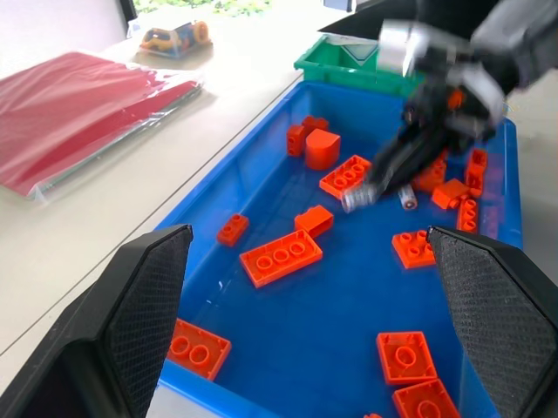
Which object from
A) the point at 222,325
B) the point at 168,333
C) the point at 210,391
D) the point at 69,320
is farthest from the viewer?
the point at 222,325

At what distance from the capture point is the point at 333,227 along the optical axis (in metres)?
0.305

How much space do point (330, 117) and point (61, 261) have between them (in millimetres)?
314

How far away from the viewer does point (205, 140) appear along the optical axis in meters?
0.425

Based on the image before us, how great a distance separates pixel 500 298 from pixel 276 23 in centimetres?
80.4

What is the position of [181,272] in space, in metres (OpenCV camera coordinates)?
(-0.026, 0.016, 0.093)

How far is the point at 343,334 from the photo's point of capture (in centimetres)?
23.7

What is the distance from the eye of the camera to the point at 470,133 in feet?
0.825

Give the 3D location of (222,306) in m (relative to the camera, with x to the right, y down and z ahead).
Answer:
(-0.041, 0.070, 0.254)

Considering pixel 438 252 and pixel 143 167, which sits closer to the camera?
pixel 438 252

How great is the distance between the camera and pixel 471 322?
0.079 meters

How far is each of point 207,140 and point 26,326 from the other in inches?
10.43

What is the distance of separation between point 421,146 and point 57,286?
12.30 inches

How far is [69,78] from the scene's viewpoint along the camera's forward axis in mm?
520

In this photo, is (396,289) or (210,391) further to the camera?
(396,289)

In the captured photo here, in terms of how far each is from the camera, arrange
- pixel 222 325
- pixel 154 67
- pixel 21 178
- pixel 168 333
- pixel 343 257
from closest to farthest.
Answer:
1. pixel 168 333
2. pixel 222 325
3. pixel 343 257
4. pixel 21 178
5. pixel 154 67

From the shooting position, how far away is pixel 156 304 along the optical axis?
74 mm

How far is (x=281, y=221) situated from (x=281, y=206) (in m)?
0.019

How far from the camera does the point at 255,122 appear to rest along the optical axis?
449 mm

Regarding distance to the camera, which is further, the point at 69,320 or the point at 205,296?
the point at 205,296

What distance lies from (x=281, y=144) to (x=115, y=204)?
183mm

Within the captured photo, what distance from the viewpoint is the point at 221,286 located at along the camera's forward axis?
0.265 metres

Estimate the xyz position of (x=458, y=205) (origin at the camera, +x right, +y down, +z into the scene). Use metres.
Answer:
(0.167, -0.006, 0.315)
